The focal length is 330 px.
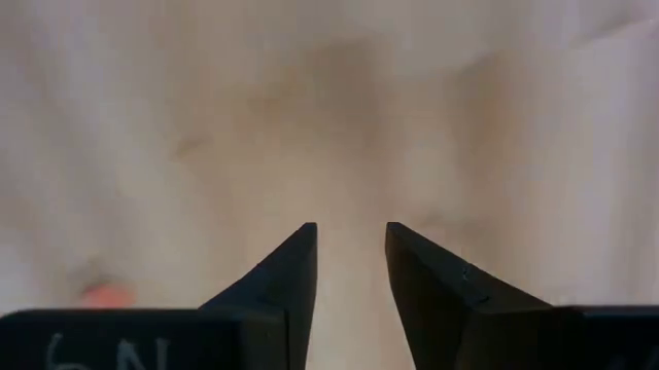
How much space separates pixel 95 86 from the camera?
0.470 ft

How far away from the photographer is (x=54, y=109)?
146mm

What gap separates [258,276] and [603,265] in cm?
20.1

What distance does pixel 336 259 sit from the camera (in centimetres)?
17.7

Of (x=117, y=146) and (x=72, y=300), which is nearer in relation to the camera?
(x=117, y=146)

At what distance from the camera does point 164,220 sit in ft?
0.549

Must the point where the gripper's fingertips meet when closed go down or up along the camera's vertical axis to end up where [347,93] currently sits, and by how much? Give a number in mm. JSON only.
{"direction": "up", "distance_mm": 57}

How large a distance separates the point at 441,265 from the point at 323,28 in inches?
4.15

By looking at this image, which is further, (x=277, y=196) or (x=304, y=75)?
(x=277, y=196)

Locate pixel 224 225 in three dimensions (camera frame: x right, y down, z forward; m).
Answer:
(-0.051, 0.022, 0.169)

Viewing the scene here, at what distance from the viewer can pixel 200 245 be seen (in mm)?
173

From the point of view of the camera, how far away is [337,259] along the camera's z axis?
0.582 feet

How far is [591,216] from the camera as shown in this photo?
0.170m

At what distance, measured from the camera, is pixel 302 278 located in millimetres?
70

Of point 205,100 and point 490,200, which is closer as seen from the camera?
point 205,100

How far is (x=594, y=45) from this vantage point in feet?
0.460

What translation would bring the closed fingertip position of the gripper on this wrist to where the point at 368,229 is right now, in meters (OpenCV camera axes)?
(0.010, 0.006, 0.062)

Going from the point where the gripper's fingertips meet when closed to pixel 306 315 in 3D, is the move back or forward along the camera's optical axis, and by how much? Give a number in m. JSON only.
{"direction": "back", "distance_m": 0.032}

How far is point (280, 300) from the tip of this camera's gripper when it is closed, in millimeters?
53

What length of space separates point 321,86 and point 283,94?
1.7cm

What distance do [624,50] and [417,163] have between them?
0.320ft

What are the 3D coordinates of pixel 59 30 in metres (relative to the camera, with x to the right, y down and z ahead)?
(-0.109, -0.061, 0.135)

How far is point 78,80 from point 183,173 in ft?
0.188

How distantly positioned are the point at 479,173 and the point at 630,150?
2.83 inches

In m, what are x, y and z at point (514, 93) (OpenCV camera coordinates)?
(0.082, -0.039, 0.147)
